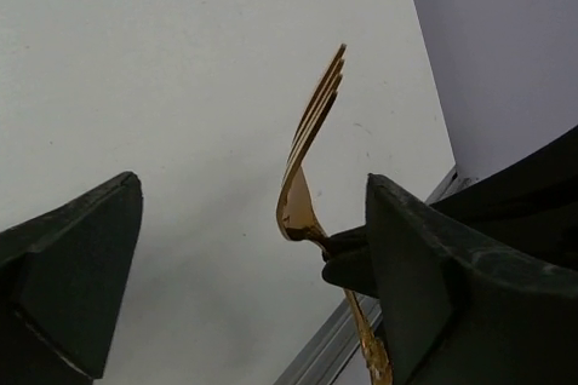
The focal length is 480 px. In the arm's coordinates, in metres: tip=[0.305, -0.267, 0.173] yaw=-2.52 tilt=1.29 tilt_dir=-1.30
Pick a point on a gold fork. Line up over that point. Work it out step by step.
Gold fork: pixel (297, 222)
Going straight down, the gripper lands at: (29, 209)
Offset right in the picture ≈ 0.014 m
Offset up in the picture ≈ -0.011 m
Picture right, in the arm's axes = (cos(yaw), sin(yaw)) = (cos(-2.52), sin(-2.52)) = (-0.813, -0.582)
Picture up, in the arm's axes = (-sin(yaw), cos(yaw)) = (0.582, -0.813)
Move = offset right × picture right + offset up × picture up = 0.014 × (-0.813, -0.582) + (-0.011) × (0.582, -0.813) = (-0.018, 0.001) m
New position = tip + move = (0.305, -0.267) + (-0.018, 0.001) = (0.287, -0.266) m
Distance to move = √((-0.018)² + 0.001²) = 0.018 m
Lined up already (within 0.02 m)? 0.018 < 0.02, so yes
